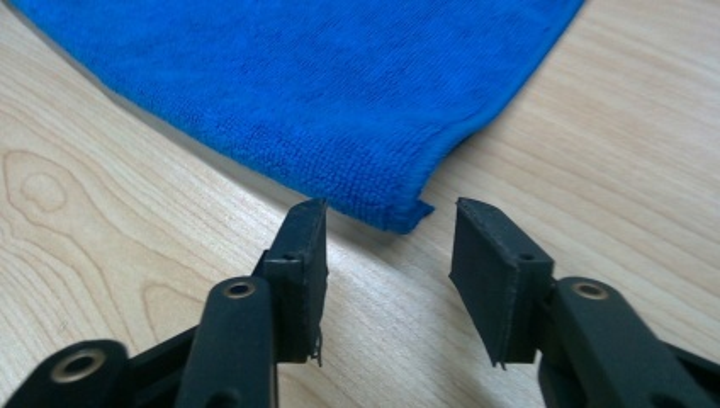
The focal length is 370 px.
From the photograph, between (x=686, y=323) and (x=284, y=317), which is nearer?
(x=284, y=317)

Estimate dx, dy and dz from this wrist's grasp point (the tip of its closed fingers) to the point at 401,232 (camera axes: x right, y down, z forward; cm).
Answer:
(0.5, 0.3, 0.9)

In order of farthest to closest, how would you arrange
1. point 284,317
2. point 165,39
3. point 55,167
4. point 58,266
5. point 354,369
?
point 165,39
point 55,167
point 58,266
point 354,369
point 284,317

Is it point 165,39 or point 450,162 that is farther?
point 165,39

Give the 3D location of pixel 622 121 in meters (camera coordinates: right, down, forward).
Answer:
(0.105, -0.033, 0.146)

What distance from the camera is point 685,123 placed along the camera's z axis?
0.14 m

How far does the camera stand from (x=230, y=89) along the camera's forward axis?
0.16m

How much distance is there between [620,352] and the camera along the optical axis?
0.05m

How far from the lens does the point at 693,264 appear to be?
0.12 meters

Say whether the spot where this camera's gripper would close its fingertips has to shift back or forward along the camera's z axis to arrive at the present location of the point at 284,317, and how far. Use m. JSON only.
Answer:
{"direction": "back", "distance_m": 0.041}

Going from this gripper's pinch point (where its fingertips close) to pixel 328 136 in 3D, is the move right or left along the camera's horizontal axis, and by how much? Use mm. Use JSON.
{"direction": "left", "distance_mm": 20}

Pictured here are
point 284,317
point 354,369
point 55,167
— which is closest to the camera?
point 284,317

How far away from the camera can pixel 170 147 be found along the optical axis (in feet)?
0.50

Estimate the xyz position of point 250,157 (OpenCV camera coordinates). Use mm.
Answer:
(-41, -17, 137)

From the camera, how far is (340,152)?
0.13 metres

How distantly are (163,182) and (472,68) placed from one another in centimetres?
13.9

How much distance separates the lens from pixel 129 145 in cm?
15.4

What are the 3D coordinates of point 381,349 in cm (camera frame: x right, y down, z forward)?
(0.7, 4.3, 11.0)

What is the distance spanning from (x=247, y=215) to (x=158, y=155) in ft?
0.17

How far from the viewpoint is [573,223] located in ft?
0.41

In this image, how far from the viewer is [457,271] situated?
94mm

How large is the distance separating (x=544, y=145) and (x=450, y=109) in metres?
0.04

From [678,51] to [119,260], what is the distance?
0.25m

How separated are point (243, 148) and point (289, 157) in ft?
0.07

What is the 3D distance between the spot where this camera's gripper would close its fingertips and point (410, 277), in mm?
21

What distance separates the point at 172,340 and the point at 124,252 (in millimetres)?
83

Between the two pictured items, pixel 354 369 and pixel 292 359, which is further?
pixel 354 369
